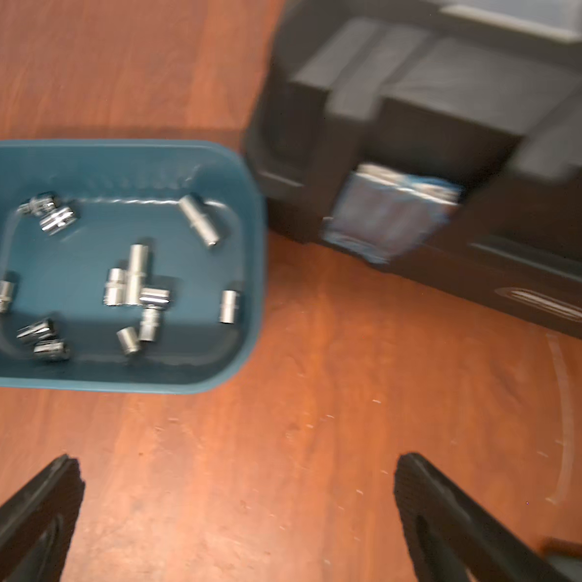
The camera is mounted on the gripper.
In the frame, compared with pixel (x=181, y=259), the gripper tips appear lower.
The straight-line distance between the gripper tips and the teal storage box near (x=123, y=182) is 10 inches.
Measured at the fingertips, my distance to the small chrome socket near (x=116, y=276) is 9 inches.
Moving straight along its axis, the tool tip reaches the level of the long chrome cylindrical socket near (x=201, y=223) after 8 inches.
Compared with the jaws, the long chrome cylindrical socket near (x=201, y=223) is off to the left.
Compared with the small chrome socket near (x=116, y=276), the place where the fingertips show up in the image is lower.
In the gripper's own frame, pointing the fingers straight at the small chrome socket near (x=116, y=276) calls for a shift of 4 inches to the left and 1 inch down.
